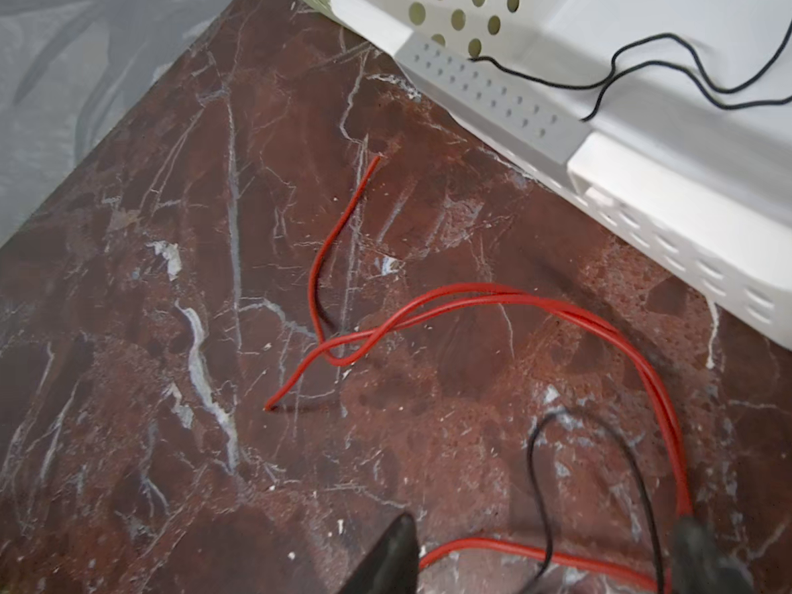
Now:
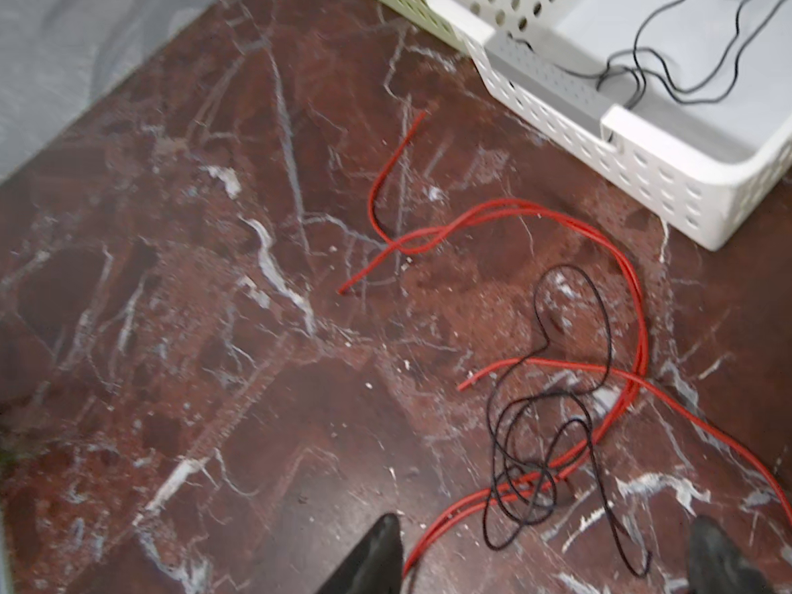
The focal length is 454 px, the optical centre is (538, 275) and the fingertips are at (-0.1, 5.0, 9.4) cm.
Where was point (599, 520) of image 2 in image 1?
out of view
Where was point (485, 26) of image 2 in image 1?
[411, 36]
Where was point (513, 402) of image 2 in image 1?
out of view
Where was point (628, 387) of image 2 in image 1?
out of view
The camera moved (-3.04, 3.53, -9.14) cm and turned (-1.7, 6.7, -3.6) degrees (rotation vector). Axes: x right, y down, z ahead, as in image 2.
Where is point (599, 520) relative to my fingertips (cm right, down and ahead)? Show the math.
Match in image 1: out of view, so can't triangulate
Depth ≈ 21.7 cm
Right of the camera ≈ 2.9 cm
Down from the camera ≈ 11.0 cm
From the fingertips = (right, down, depth) - fingertips = (2.9, 11.0, 21.7) - (-0.1, 5.0, 9.4) = (3.0, 6.0, 12.3) cm
Between the fingers? no
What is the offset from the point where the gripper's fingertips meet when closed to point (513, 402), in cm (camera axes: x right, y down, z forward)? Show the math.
Match in image 1: out of view, so can't triangulate
Depth ≈ 24.6 cm
Right of the camera ≈ -1.4 cm
Down from the camera ≈ 6.4 cm
From the fingertips = (right, down, depth) - fingertips = (-1.4, 6.4, 24.6) - (-0.1, 5.0, 9.4) = (-1.3, 1.4, 15.2) cm
Between the fingers? no
